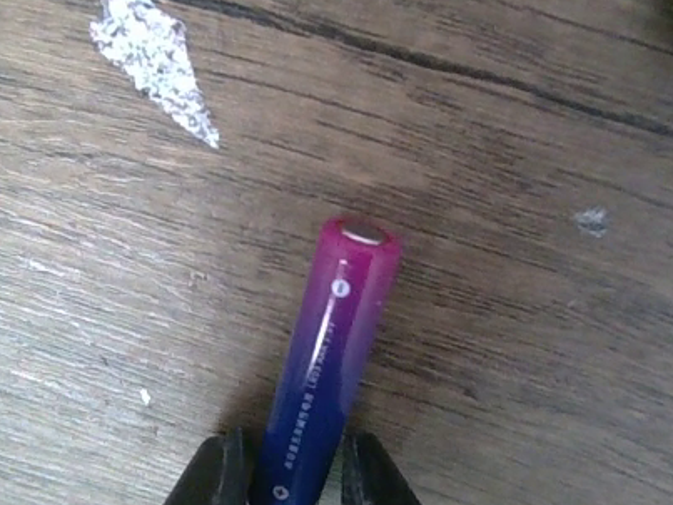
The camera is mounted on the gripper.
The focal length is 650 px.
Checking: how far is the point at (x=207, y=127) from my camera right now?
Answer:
8.2 centimetres
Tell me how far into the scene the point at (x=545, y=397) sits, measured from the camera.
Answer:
9.2 centimetres
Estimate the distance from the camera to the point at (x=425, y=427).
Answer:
9.5 centimetres
